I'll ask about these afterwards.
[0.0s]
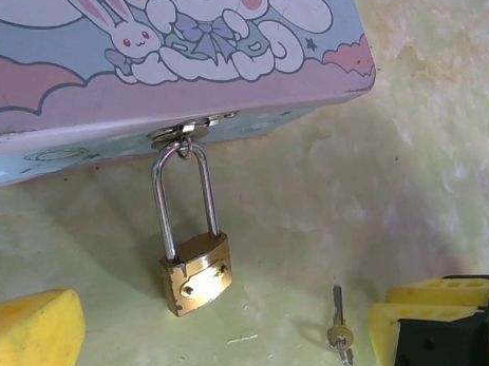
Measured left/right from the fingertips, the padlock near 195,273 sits 3.7 cm left.
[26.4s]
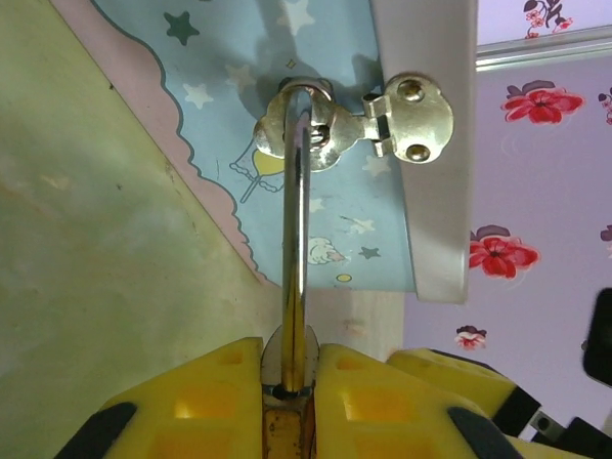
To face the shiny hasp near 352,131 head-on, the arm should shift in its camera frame up.
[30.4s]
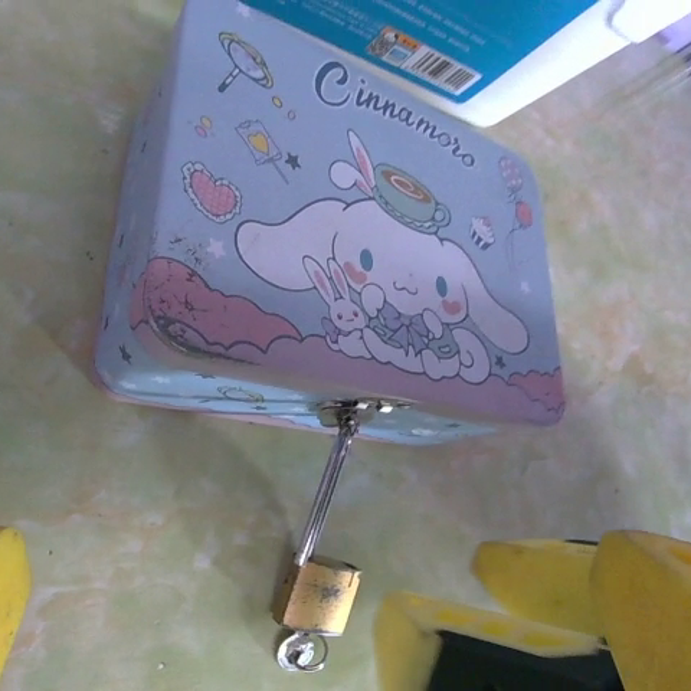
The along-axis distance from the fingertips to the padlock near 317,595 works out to 7.1 cm.
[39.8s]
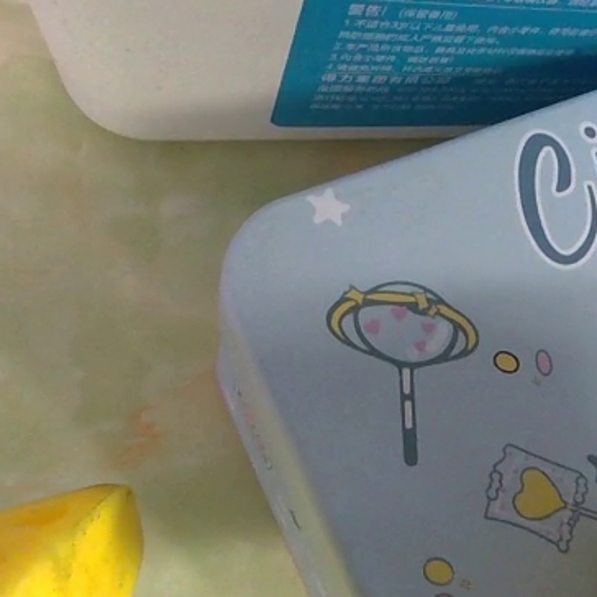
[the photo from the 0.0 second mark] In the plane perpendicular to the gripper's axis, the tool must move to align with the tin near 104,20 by 5.0 cm left and 5.0 cm up.
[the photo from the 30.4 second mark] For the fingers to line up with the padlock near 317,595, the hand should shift 0.3 cm right.
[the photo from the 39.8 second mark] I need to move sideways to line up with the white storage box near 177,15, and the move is 3.5 cm left.
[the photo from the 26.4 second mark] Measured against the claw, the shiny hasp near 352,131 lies right.
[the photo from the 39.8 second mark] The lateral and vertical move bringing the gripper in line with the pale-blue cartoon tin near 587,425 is 3.1 cm right and 0.7 cm up.
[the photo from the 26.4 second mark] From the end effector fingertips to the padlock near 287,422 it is 2.7 cm.
